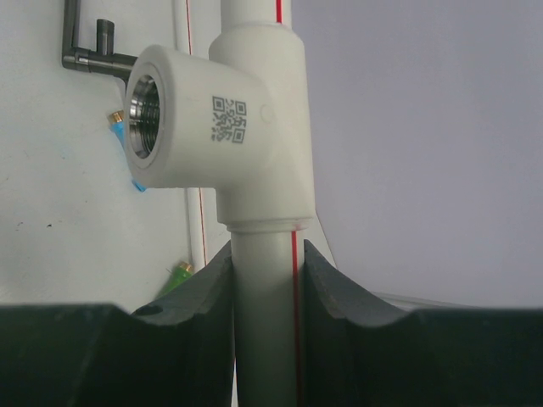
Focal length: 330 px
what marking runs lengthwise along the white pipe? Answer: a thin red stripe
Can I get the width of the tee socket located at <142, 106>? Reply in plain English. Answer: The width of the tee socket located at <142, 106> is 5.8 centimeters.
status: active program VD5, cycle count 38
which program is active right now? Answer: the active program is VD5.
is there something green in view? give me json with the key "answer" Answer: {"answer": "yes"}
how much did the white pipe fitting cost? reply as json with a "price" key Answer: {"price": "can't tell from the photo"}
